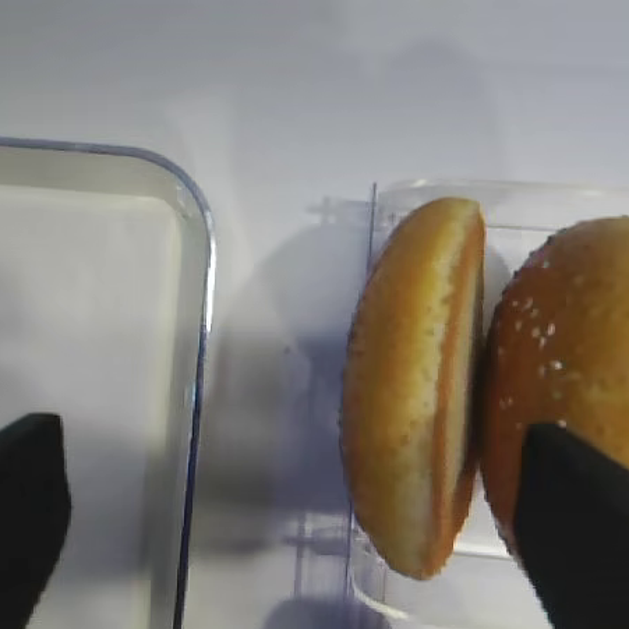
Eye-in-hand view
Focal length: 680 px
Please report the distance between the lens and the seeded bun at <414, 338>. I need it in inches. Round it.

5 in

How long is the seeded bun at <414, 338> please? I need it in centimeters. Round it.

8 cm

